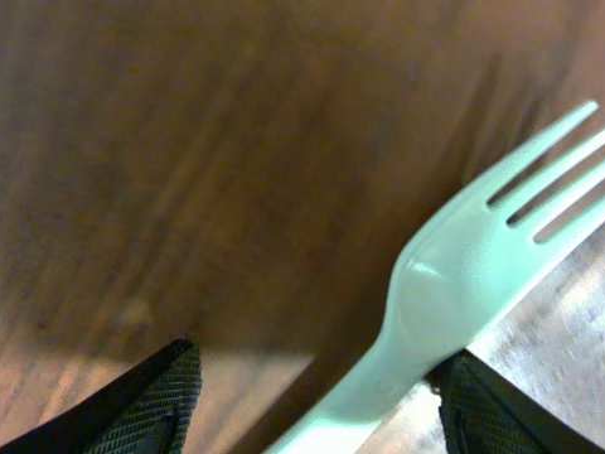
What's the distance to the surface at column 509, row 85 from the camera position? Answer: It's roughly 77 millimetres from the lens.
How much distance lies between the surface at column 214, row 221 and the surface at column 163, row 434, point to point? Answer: I'd say 44 millimetres.
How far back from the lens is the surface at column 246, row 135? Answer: Looks like 84 millimetres.
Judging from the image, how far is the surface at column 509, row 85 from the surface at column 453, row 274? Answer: I get 39 millimetres.
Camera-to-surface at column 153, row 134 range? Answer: Roughly 86 millimetres.
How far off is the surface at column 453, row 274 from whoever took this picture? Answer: I'd estimate 86 millimetres.
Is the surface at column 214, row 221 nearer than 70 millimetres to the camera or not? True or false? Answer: False.
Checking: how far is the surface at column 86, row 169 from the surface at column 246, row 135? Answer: Around 36 millimetres, point to point.
